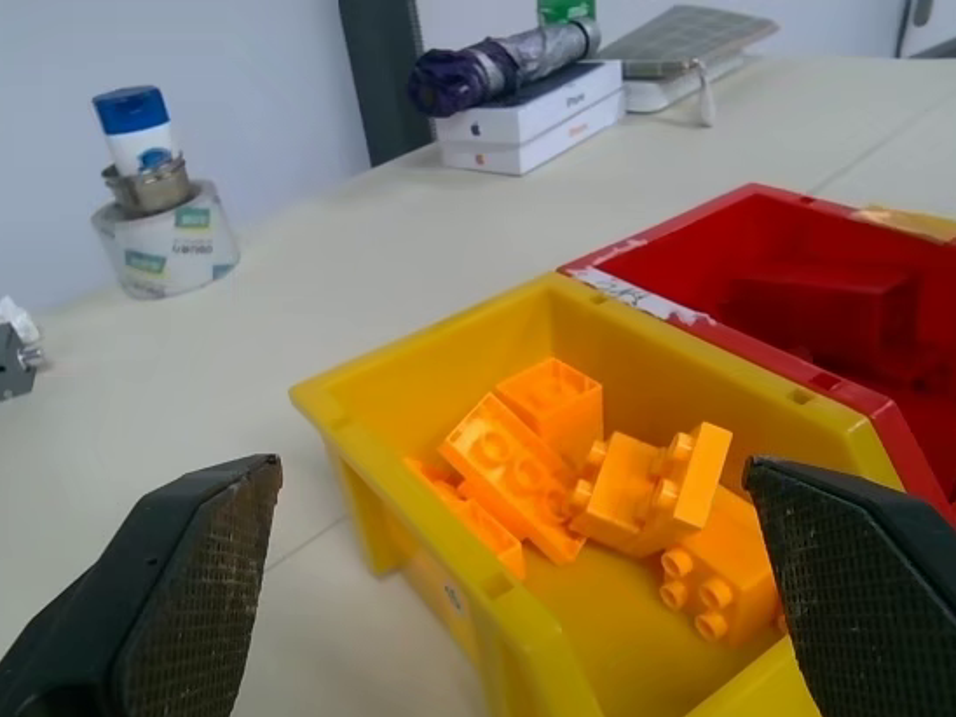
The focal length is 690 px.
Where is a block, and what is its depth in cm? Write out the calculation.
Position in the image: (517, 478)
Opposite edges: (460, 424), (582, 542)
Apparent span = sqrt((582 - 460)**2 + (542 - 424)**2) = 170 px
Physical span ~ 6.1 cm
Depth = focal length * physical span / apparent span = 690 * 6.1 / 170 = 24.8 cm
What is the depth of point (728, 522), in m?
0.216
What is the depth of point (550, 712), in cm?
14.2
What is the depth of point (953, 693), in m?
0.060
